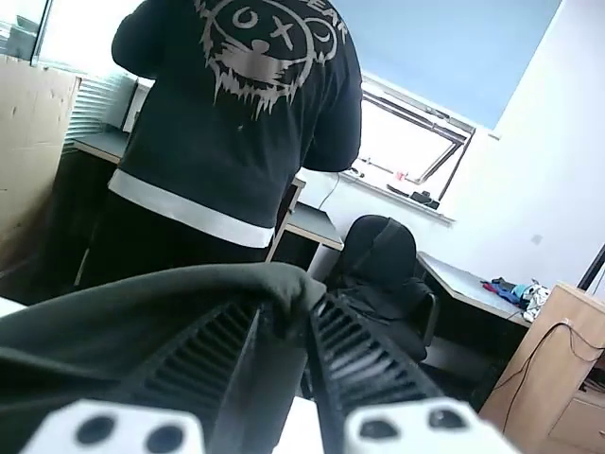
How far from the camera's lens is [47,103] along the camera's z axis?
1499mm

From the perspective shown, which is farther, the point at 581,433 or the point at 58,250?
the point at 58,250

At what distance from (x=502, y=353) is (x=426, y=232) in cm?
68.6

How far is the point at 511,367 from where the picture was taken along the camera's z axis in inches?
69.73

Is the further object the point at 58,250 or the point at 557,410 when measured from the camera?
the point at 58,250

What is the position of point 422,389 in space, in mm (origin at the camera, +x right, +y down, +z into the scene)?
(22, 33, 87)

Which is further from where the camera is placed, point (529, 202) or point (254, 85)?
point (529, 202)

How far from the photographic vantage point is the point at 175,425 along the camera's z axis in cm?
7.2

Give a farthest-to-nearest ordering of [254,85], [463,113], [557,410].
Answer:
[463,113]
[557,410]
[254,85]

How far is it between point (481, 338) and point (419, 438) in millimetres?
2288

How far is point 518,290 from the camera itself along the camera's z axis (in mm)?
2016

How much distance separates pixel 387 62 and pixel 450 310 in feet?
3.898

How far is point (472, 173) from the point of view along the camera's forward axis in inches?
78.21

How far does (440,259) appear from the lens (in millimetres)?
2085

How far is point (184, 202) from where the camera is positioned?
807mm

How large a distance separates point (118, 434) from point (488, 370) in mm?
2348

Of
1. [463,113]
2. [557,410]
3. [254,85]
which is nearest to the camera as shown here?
[254,85]

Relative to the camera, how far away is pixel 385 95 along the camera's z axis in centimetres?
186.3

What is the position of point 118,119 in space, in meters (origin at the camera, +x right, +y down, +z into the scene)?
(-0.932, -0.519, 2.062)

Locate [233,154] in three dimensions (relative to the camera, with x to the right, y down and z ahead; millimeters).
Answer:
(-148, -136, 798)

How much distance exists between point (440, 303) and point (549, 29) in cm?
130.1

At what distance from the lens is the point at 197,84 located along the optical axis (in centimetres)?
76.5

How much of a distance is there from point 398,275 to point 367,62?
938 millimetres
